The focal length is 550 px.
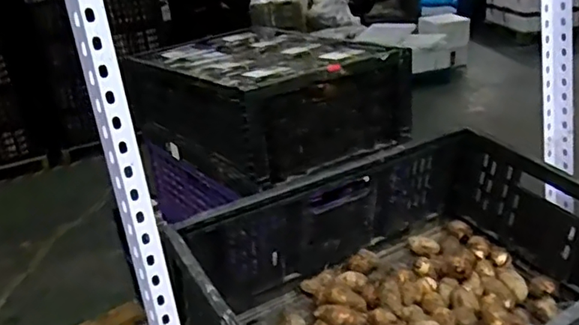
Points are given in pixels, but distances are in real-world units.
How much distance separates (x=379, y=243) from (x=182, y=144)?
499 mm

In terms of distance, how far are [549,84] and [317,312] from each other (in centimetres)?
52.8

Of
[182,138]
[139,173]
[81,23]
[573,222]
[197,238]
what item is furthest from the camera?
[182,138]

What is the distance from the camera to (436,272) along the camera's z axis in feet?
3.01

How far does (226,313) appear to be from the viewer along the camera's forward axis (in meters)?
0.61

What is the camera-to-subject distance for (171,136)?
126.0cm

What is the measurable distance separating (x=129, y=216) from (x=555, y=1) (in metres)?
0.72

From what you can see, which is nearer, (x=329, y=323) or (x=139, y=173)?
(x=139, y=173)

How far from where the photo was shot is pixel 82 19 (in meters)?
0.46

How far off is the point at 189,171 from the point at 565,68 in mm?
780

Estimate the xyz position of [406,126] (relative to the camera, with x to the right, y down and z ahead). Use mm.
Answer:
(243, -74, 1142)

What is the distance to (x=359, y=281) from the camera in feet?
2.99

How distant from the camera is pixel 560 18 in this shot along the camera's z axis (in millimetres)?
861

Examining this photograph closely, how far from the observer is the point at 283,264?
2.852 ft

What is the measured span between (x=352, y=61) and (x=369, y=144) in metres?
0.17

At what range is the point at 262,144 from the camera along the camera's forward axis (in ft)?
3.16

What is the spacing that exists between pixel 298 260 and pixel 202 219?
20.7cm

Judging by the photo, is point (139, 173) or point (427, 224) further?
point (427, 224)

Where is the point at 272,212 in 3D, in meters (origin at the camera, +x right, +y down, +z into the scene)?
(-0.025, 0.073, 0.806)

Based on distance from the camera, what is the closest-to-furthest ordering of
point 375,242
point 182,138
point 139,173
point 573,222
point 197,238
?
1. point 139,173
2. point 197,238
3. point 573,222
4. point 375,242
5. point 182,138

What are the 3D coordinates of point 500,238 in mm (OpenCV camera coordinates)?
(379, 137, 983)

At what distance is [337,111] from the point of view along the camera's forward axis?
40.59 inches
